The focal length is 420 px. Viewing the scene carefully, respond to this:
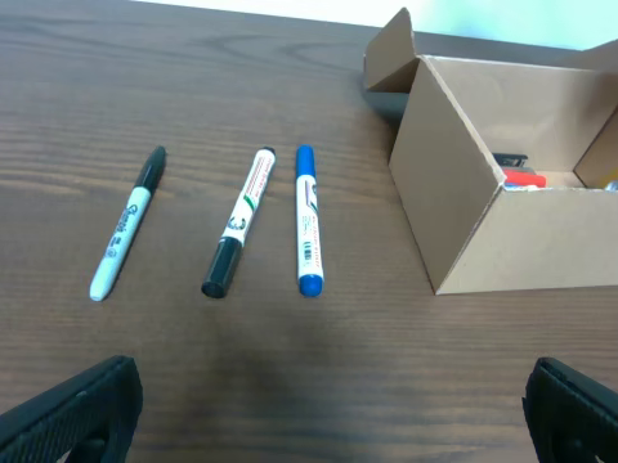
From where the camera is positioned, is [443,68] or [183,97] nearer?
[443,68]

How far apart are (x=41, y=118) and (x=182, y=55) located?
0.528 feet

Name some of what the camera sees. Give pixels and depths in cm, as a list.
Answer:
- blue marker (307,220): 28.7 cm
- box (560,245): 24.5 cm

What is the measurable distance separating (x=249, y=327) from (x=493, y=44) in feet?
1.818

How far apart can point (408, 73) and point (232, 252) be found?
0.197m

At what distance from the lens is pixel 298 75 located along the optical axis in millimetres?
452

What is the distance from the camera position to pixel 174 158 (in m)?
0.339

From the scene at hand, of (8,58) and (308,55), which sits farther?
(308,55)

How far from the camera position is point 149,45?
45.8 centimetres

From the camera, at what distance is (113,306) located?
0.247 m

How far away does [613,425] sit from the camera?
64mm

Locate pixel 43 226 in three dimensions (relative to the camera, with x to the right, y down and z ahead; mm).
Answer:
(-173, -3, 280)

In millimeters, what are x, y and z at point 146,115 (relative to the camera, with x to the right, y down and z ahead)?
(-143, -103, 374)

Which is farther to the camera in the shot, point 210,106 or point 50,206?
point 210,106

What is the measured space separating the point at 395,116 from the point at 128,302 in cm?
30.2

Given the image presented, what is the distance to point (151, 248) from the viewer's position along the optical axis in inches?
10.91

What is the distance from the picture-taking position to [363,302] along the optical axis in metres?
0.266

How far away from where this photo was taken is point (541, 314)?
0.273 metres
